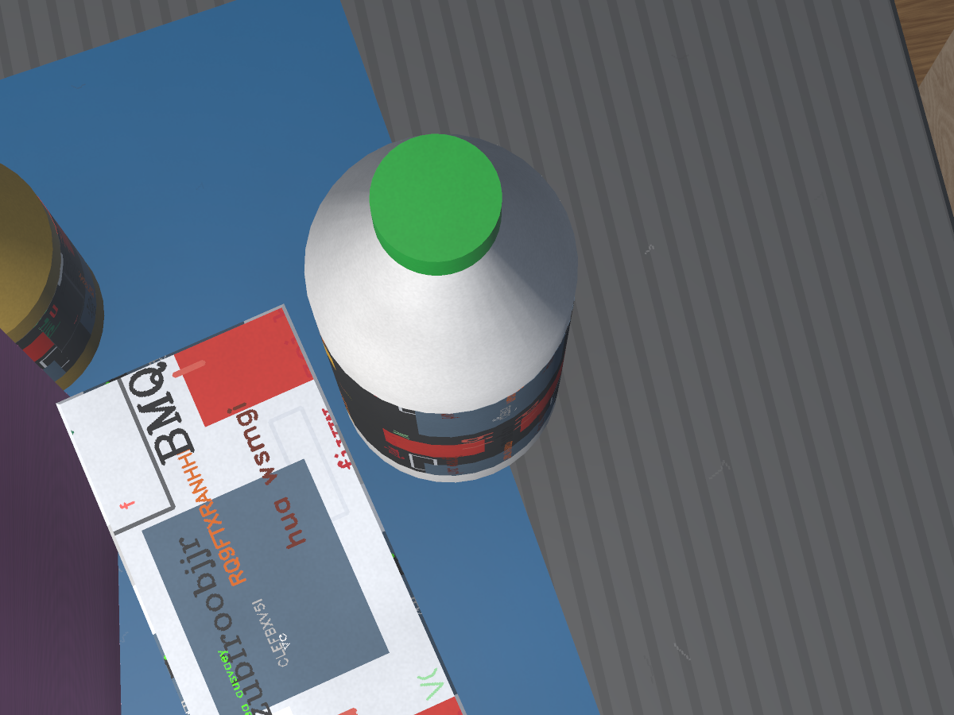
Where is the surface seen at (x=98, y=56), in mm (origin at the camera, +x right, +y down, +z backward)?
(-124, -99, -721)

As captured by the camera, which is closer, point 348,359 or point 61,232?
point 348,359

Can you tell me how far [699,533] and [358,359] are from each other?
18.1cm

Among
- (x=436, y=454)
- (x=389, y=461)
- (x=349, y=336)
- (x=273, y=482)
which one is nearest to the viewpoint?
(x=273, y=482)

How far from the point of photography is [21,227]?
611mm

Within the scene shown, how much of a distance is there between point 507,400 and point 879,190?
0.633 feet

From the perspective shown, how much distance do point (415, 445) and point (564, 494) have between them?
81mm

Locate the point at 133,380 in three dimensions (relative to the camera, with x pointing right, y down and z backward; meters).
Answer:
(-0.076, 0.005, -0.488)

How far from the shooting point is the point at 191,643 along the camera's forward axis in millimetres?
476

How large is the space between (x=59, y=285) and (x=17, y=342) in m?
0.020

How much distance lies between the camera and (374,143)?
71.4 cm

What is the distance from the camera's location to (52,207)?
2.331ft

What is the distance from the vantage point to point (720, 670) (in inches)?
26.79

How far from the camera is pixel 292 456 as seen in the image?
485 millimetres

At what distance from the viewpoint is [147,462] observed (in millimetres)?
484

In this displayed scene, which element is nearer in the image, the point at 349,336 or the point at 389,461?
the point at 349,336

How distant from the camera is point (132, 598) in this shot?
26.98 inches

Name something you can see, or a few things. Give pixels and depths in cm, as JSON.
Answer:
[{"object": "bottle", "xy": [444, 302], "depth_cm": 52.2}]
